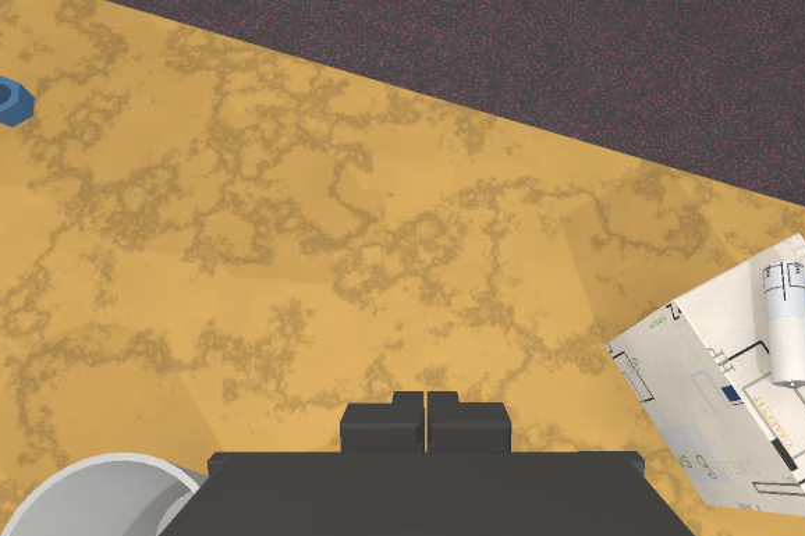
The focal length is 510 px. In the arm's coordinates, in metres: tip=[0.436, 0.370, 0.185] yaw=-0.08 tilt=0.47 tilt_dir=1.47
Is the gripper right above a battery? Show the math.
Battery: at (788, 325)
Going straight down, the gripper lands at: (422, 440)
Error right in the image ≈ 0.144 m
Error up in the image ≈ 0.040 m
Image right, in the arm's axes = (cos(yaw), sin(yaw)) = (cos(-0.08), sin(-0.08)) = (0.997, -0.080)
Image up, in the arm's axes = (-sin(yaw), cos(yaw)) = (0.080, 0.997)
Move = error right × image right + error up × image up = 0.144 × (0.997, -0.080) + 0.040 × (0.080, 0.997) = (0.147, 0.028) m
New position = tip + move = (0.436, 0.370) + (0.147, 0.028) = (0.583, 0.398) m
Distance to move = √(0.147² + 0.028²) = 0.150 m
Lined up (within 0.02 m)? 0.150 ≥ 0.02, so no
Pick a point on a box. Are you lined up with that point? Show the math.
Box: at (736, 398)
Going straight down, the gripper lands at: (422, 440)
Error right in the image ≈ 0.129 m
Error up in the image ≈ 0.012 m
Image right, in the arm's axes = (cos(yaw), sin(yaw)) = (cos(-0.08), sin(-0.08)) = (0.997, -0.080)
Image up, in the arm's axes = (-sin(yaw), cos(yaw)) = (0.080, 0.997)
Move = error right × image right + error up × image up = 0.129 × (0.997, -0.080) + 0.012 × (0.080, 0.997) = (0.130, 0.002) m
New position = tip + move = (0.436, 0.370) + (0.130, 0.002) = (0.566, 0.372) m
Distance to move = √(0.130² + 0.002²) = 0.130 m
Lined up (within 0.02 m)? 0.130 ≥ 0.02, so no
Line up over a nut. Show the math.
Nut: at (2, 95)
Going straight down, the gripper lands at: (422, 440)
Error right in the image ≈ -0.277 m
Error up in the image ≈ 0.223 m
Image right, in the arm's axes = (cos(yaw), sin(yaw)) = (cos(-0.08), sin(-0.08)) = (0.997, -0.080)
Image up, in the arm's axes = (-sin(yaw), cos(yaw)) = (0.080, 0.997)
Move = error right × image right + error up × image up = -0.277 × (0.997, -0.080) + 0.223 × (0.080, 0.997) = (-0.258, 0.244) m
New position = tip + move = (0.436, 0.370) + (-0.258, 0.244) = (0.178, 0.614) m
Distance to move = √((-0.258)² + 0.244²) = 0.355 m
Lined up to begin with (within 0.02 m)? 0.355 ≥ 0.02, so no
